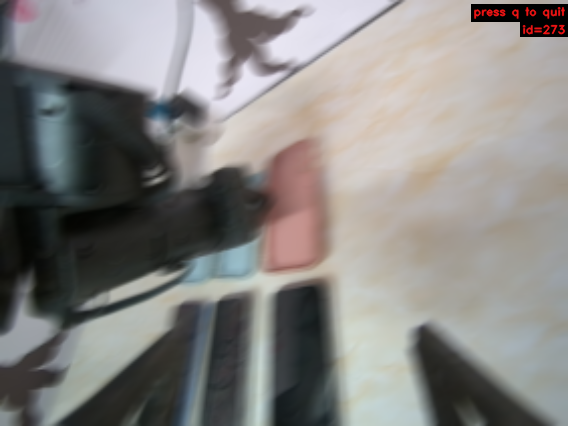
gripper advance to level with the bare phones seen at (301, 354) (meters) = 0.08
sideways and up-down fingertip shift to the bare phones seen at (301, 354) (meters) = right 0.00 / down 0.13
